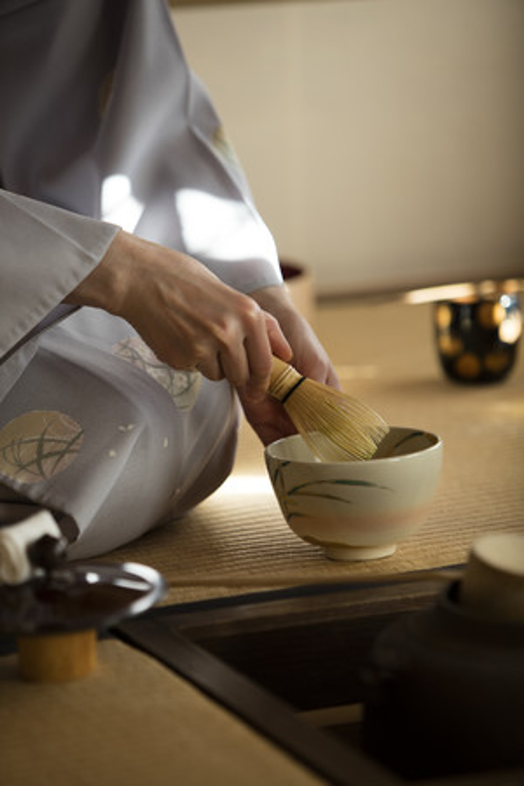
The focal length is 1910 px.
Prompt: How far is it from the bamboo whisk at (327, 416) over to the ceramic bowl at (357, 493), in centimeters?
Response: About 7 centimeters.

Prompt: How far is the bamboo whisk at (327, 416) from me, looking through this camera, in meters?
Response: About 1.34 meters.

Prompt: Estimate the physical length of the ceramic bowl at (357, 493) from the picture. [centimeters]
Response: About 11 centimeters.

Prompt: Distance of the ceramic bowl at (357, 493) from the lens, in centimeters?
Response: About 130 centimeters.

